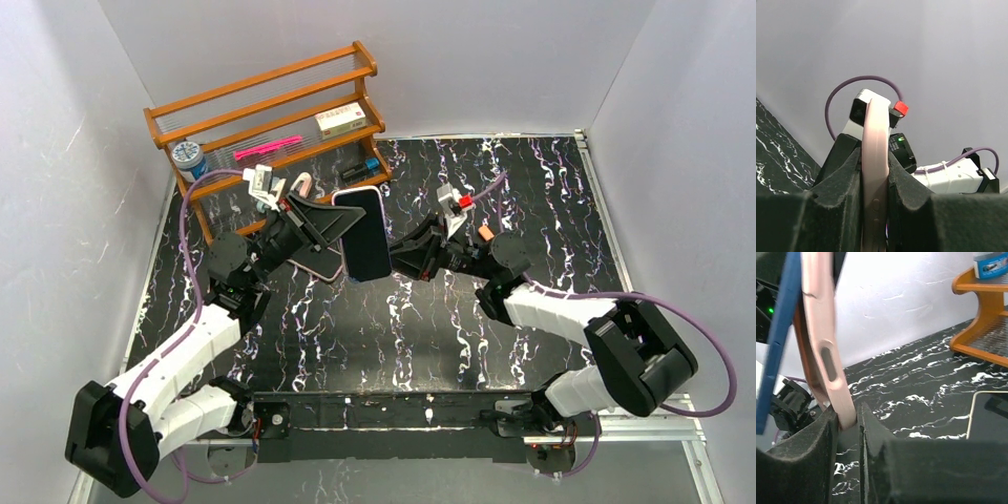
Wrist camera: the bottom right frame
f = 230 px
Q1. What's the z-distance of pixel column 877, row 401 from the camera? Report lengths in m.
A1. 0.56m, roughly.

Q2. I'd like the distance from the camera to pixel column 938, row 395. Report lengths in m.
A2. It's about 0.50m away.

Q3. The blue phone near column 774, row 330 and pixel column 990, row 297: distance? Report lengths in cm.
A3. Around 61cm, point to point.

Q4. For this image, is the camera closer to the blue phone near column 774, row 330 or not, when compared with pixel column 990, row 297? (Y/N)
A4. Y

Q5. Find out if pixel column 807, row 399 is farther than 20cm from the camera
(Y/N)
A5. Y

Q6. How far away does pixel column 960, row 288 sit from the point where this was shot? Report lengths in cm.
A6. That's 51cm.

